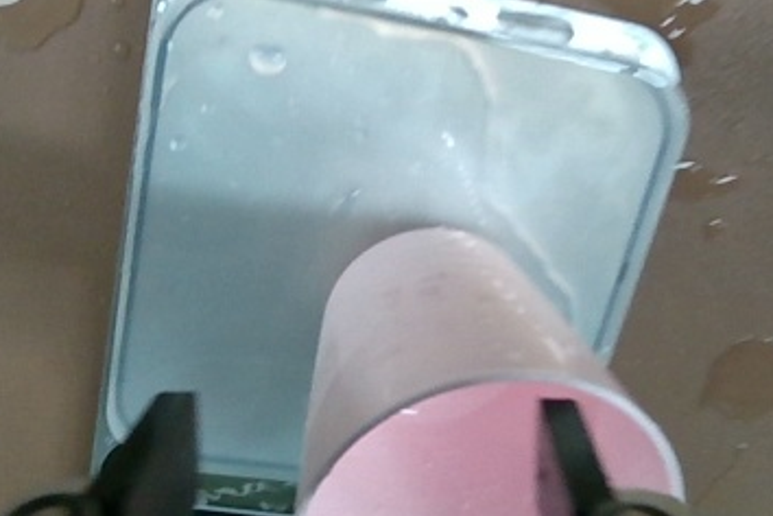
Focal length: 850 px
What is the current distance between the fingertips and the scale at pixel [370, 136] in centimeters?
8.3 cm.
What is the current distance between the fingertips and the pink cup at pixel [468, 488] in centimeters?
3.2 cm.
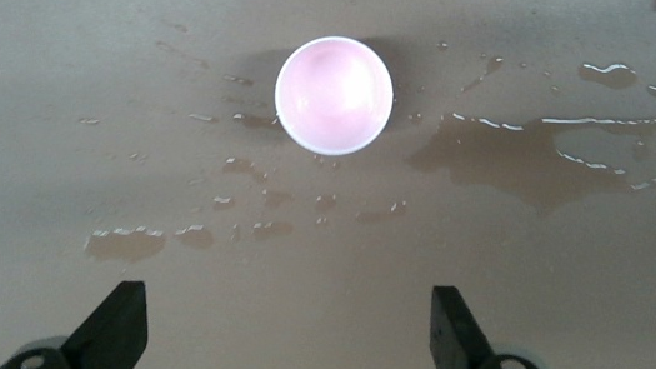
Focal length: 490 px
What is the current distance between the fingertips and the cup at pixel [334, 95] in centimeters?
24.7 cm.
